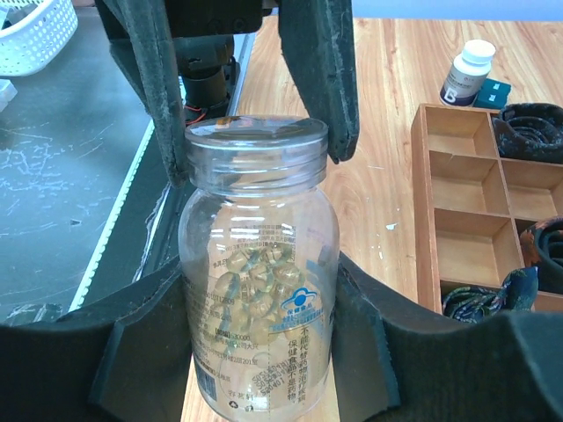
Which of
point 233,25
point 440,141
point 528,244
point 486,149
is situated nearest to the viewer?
point 233,25

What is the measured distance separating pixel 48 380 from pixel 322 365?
3.10 inches

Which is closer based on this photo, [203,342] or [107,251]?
[203,342]

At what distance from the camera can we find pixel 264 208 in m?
0.085

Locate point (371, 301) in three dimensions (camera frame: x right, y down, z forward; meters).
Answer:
(0.023, 0.023, 0.086)

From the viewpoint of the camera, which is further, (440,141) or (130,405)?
(440,141)

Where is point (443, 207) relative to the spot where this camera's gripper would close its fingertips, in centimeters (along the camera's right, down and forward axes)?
(18.8, -2.0, 22.5)

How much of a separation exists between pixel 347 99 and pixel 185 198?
0.385m

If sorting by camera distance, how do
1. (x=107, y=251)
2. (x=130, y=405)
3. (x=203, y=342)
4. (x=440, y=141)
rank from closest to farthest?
(x=130, y=405)
(x=203, y=342)
(x=107, y=251)
(x=440, y=141)

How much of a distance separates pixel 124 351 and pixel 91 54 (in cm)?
71.3

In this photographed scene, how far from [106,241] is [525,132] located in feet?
1.787

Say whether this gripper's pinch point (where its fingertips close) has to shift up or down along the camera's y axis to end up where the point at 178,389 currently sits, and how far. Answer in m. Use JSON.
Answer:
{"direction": "down", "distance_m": 0.038}

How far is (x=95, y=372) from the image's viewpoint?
0.197 feet

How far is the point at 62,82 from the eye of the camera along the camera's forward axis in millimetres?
585

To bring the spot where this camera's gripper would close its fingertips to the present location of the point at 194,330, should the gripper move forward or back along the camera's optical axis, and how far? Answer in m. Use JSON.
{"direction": "back", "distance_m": 0.042}

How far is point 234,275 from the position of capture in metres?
0.089

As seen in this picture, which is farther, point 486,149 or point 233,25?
point 486,149

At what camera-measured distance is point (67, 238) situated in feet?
1.371

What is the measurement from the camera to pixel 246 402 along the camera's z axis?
0.100 m

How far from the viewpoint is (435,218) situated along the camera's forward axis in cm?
38.7

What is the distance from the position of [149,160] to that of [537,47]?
69.2 centimetres

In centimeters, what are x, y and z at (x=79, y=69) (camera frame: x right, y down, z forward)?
(-35.6, -25.0, 60.4)

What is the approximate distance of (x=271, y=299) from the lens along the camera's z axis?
9.1 centimetres

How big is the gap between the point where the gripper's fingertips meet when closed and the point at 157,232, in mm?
306

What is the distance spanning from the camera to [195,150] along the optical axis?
8.4 cm

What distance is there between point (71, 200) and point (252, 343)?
1.465 feet

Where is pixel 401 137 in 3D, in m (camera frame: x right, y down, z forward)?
(0.178, -0.104, 0.496)
